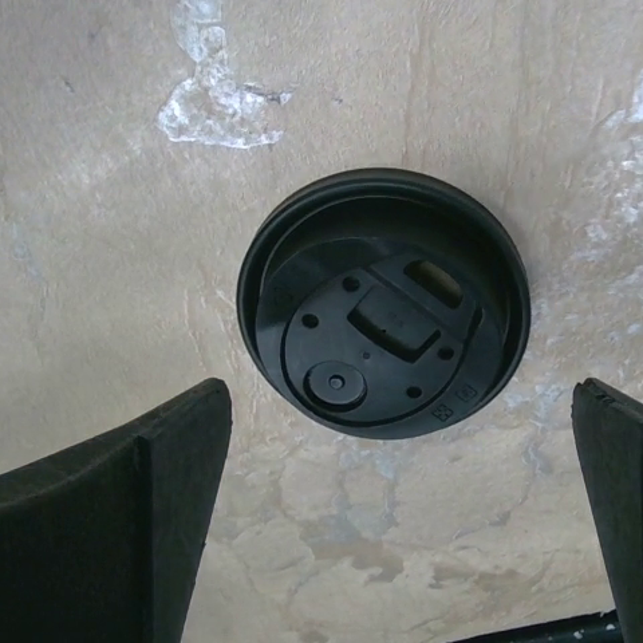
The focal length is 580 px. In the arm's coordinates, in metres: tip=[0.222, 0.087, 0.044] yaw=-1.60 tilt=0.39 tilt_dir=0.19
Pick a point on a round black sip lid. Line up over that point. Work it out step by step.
Round black sip lid: at (386, 294)
Where the gripper would land: (408, 347)
Error right in the picture ≈ -0.005 m
Error up in the picture ≈ 0.017 m
Picture right, in the arm's axes = (cos(yaw), sin(yaw)) = (cos(-1.60), sin(-1.60)) = (-0.029, -1.000)
Picture up, in the arm's axes = (-sin(yaw), cos(yaw)) = (1.000, -0.029)
Move = error right · picture right + error up · picture up = -0.005 · (-0.029, -1.000) + 0.017 · (1.000, -0.029) = (0.017, 0.005) m
Target = tip + move = (0.222, 0.087) + (0.017, 0.005) = (0.239, 0.092) m
Distance to move = √(0.017² + 0.005²) = 0.018 m
Lined up before moving (within 0.02 m)? 0.018 < 0.02, so yes
